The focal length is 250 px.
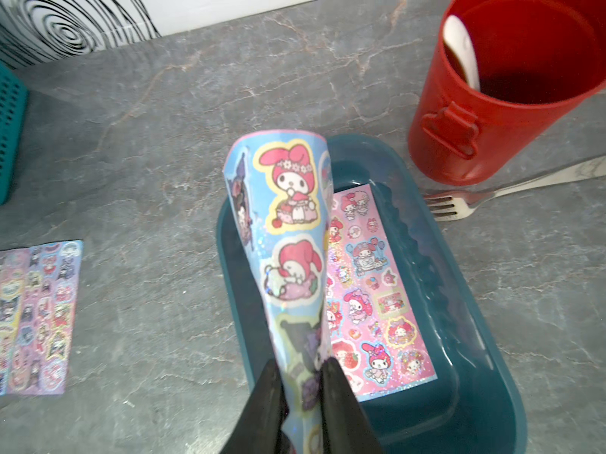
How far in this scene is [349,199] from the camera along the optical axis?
0.839 feet

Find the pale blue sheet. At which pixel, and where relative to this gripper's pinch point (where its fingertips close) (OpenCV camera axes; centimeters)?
(286, 235), offset (-0.5, -4.8, -1.2)

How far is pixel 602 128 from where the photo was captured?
0.231 meters

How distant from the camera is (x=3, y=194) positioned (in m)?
0.368

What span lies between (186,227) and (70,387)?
218 mm

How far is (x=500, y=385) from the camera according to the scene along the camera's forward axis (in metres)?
0.158

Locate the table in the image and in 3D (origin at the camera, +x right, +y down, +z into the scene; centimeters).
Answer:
(181, 314), at (-13.6, 9.1, 28.2)

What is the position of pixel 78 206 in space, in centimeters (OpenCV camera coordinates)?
(-30.7, -2.6, 34.4)

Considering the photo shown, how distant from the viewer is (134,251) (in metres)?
0.311

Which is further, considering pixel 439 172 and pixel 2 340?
pixel 2 340

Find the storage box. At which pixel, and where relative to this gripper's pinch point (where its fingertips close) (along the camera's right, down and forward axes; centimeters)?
(469,354), offset (12.2, 3.7, 9.2)

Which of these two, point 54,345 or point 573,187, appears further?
point 54,345

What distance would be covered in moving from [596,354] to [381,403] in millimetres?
171

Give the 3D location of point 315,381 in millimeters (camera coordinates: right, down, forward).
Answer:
(4, 45, 79)

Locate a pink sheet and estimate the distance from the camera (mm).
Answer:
(373, 290), 236 mm

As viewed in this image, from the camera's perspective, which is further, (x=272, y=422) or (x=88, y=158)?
(x=88, y=158)

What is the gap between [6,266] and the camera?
0.345 meters

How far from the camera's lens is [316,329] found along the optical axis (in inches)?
3.23

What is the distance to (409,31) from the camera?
0.957 ft

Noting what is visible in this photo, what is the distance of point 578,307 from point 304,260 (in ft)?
0.866

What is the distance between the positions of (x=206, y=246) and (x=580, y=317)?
350 mm
